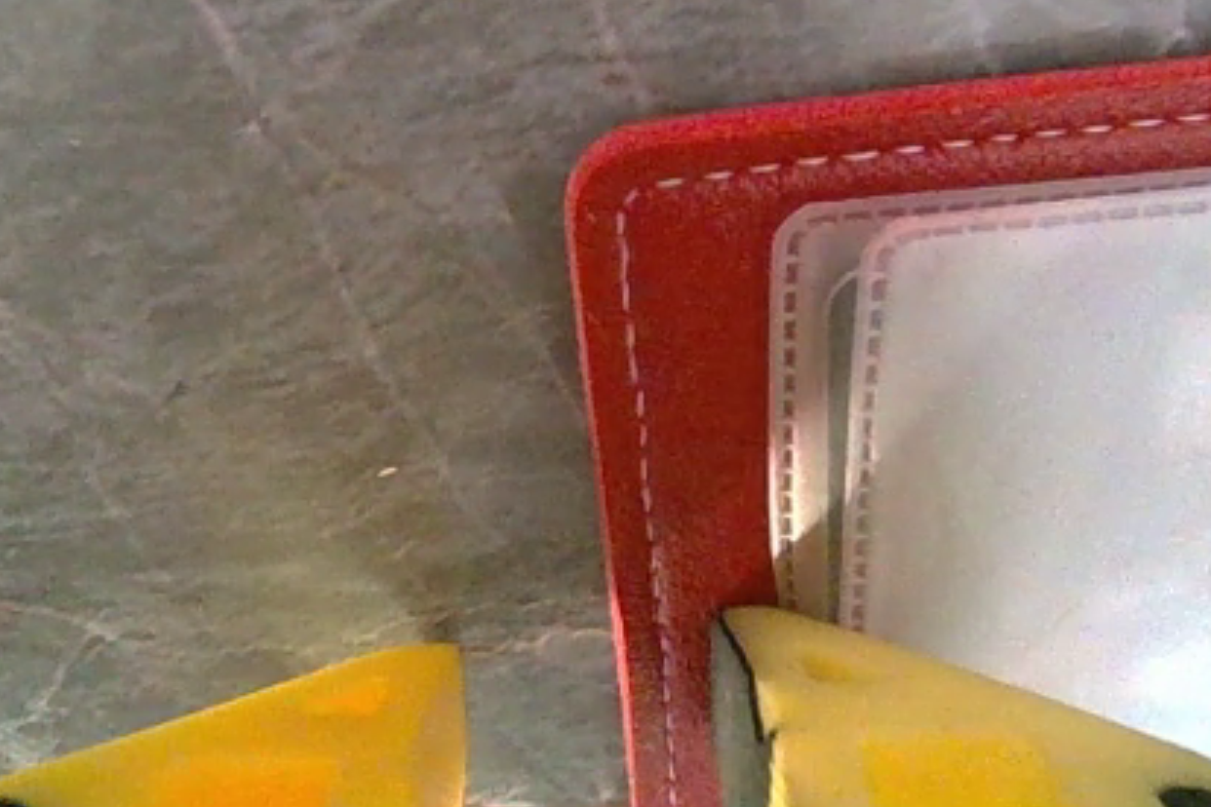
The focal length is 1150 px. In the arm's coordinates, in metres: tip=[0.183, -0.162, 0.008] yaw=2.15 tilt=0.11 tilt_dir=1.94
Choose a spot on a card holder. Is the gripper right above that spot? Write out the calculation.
Card holder: at (683, 206)
Spot straight below the gripper: (587, 654)
Gap right in the picture ≈ 0.007 m
Gap up in the picture ≈ 0.041 m
Picture right, in the arm's axes = (cos(yaw), sin(yaw)) = (cos(2.15), sin(2.15)) = (-0.547, 0.837)
Picture up, in the arm's axes = (-sin(yaw), cos(yaw)) = (-0.837, -0.547)
Move = gap right * picture right + gap up * picture up = 0.007 * (-0.547, 0.837) + 0.041 * (-0.837, -0.547) = (-0.038, -0.017) m
Target = tip + move = (0.183, -0.162) + (-0.038, -0.017) = (0.145, -0.179) m
Length of the move = sqrt((-0.038)^2 + (-0.017)^2) = 0.042 m
Lined up (within 0.02 m)? 0.042 >= 0.02, so no
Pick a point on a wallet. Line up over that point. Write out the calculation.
Wallet: at (1098, 384)
Spot straight below the gripper: (587, 654)
Gap right in the picture ≈ 0.036 m
Gap up in the picture ≈ 0.027 m
Picture right, in the arm's axes = (cos(yaw), sin(yaw)) = (cos(2.15), sin(2.15)) = (-0.547, 0.837)
Picture up, in the arm's axes = (-sin(yaw), cos(yaw)) = (-0.837, -0.547)
Move = gap right * picture right + gap up * picture up = 0.036 * (-0.547, 0.837) + 0.027 * (-0.837, -0.547) = (-0.042, 0.015) m
Target = tip + move = (0.183, -0.162) + (-0.042, 0.015) = (0.141, -0.147) m
Length of the move = sqrt((-0.042)^2 + 0.015^2) = 0.045 m
Already lined up (within 0.02 m)? 0.045 >= 0.02, so no
